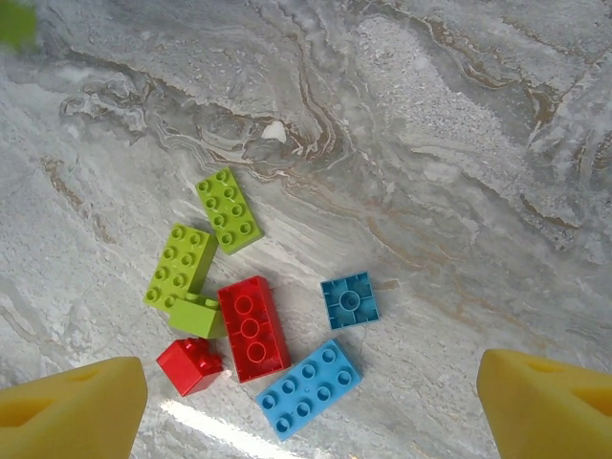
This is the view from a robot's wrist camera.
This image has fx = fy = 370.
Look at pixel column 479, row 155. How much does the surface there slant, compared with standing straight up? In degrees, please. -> around 90 deg
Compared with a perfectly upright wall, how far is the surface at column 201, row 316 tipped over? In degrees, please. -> around 90 deg
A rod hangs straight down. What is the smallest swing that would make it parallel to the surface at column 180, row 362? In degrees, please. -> around 89 deg
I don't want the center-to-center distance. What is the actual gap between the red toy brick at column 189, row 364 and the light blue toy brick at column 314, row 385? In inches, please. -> around 1.4 in
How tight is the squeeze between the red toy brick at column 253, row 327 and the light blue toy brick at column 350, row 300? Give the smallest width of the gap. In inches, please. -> around 1.3 in
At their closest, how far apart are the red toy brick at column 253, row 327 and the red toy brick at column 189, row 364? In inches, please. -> around 0.6 in
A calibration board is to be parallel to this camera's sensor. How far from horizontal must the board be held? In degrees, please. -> around 18 deg
